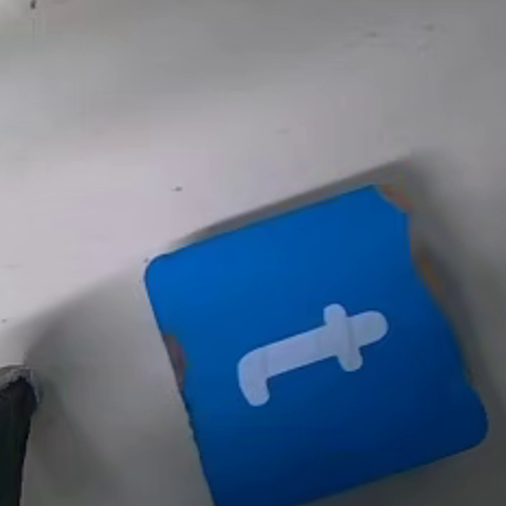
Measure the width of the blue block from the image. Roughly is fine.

1 inch

